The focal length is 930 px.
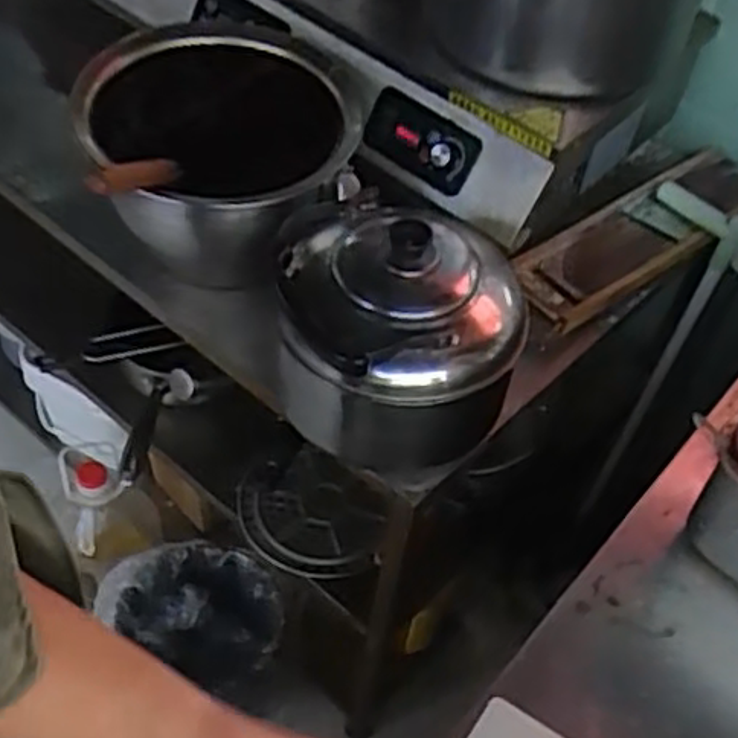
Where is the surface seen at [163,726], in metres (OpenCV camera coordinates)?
(-0.086, 0.150, 0.365)

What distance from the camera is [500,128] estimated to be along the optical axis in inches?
39.29

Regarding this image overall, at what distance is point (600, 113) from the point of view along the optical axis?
0.957 m

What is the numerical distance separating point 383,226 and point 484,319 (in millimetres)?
131

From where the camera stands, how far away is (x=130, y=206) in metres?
0.949

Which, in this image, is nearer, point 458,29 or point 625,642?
point 625,642

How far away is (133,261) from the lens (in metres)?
1.060

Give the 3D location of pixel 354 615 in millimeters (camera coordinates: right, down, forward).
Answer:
(-19, 318, 1148)

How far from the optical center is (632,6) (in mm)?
885

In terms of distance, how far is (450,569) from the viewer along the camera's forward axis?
1.182 m

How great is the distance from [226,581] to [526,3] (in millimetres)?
798

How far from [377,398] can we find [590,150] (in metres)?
0.379

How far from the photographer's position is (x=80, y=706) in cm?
36.2

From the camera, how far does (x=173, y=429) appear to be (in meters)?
1.324

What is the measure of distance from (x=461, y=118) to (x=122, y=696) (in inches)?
30.57

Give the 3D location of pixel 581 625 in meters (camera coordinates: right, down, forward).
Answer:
(0.167, 0.203, 0.705)

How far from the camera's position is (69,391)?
1444mm

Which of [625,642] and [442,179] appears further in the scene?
[442,179]

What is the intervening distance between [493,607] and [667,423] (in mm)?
416

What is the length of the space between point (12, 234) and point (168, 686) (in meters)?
1.012
